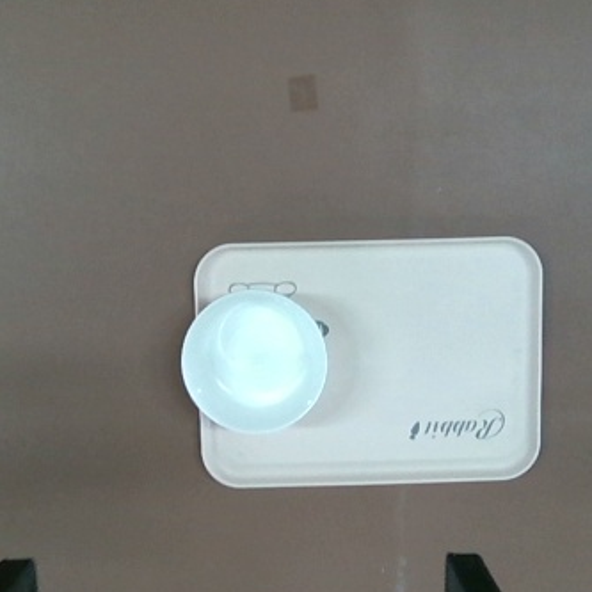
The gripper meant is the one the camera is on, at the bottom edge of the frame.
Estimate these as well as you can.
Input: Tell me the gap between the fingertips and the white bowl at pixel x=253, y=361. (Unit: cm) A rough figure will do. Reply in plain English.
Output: roughly 44 cm
